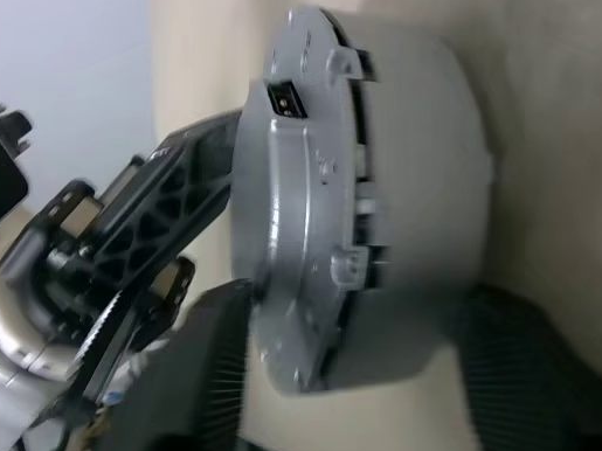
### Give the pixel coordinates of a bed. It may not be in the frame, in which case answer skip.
skip

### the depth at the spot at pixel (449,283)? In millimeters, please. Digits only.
84

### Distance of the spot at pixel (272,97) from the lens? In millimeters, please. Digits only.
95

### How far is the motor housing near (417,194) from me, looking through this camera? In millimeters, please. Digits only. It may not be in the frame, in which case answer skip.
80

